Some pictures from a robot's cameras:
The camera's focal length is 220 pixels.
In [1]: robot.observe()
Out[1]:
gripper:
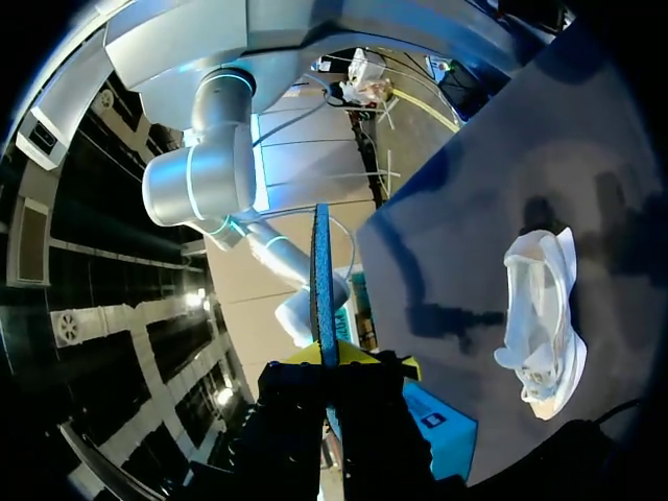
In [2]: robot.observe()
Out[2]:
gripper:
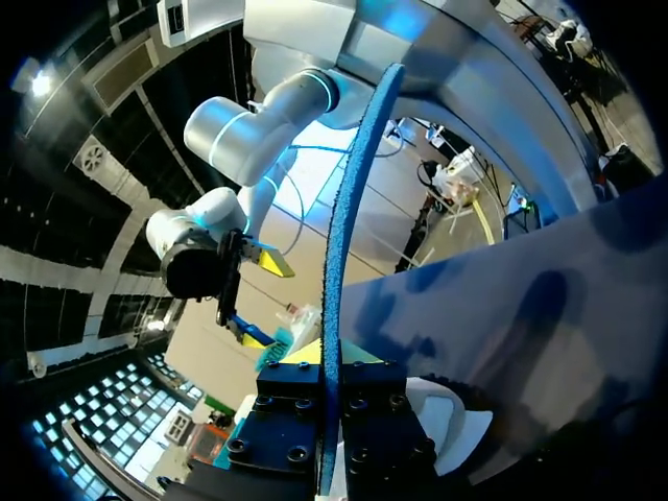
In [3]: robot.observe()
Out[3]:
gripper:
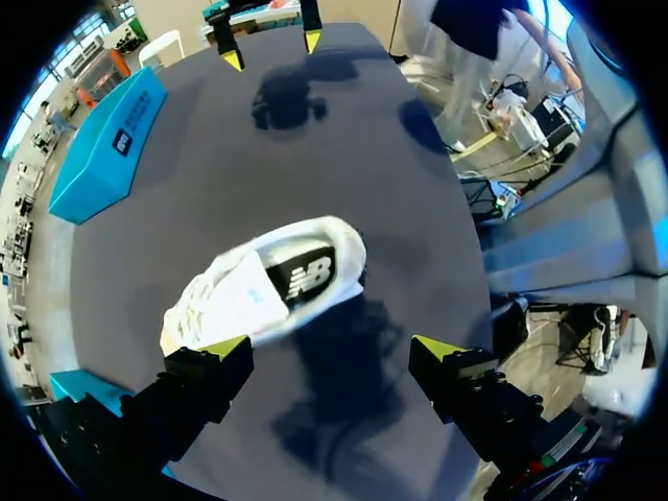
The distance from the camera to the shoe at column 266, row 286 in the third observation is 17.3 centimetres.
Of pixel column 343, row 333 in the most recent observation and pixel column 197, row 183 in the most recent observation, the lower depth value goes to pixel column 343, row 333 in the most recent observation.
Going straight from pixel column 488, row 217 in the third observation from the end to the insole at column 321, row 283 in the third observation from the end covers 36.0 centimetres.
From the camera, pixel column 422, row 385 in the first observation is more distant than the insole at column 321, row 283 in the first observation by 50.0 centimetres.
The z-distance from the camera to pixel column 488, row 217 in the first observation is 31.3 centimetres.
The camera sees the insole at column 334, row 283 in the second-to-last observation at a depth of 7.5 centimetres.
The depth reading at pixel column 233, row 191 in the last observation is 30.5 centimetres.
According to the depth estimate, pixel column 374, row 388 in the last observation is 25.2 centimetres from the camera.
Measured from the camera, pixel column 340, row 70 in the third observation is 37.1 centimetres away.
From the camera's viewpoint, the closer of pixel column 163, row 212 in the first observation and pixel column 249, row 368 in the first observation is pixel column 163, row 212 in the first observation.
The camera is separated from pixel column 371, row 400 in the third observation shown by 24.8 centimetres.
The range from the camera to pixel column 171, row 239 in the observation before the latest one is 28.7 centimetres.
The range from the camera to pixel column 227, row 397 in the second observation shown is 200.8 centimetres.
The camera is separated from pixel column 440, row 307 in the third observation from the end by 49.3 centimetres.
